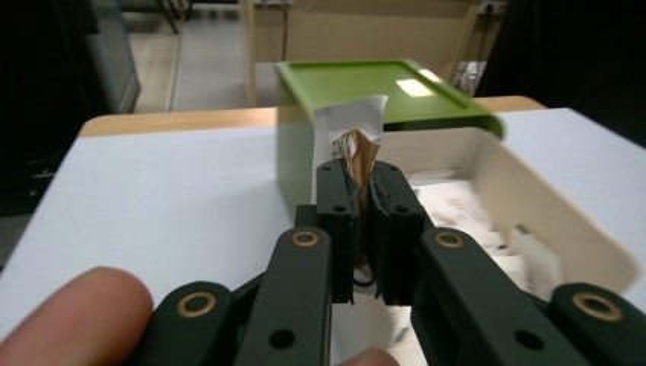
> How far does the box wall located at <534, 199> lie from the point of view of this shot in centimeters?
It's about 21.4 cm away.
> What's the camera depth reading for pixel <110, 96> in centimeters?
Maybe 135.9 cm.
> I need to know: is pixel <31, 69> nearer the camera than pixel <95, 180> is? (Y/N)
N
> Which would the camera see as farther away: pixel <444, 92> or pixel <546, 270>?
The farther one is pixel <444, 92>.
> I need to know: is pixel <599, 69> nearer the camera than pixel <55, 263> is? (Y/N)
N
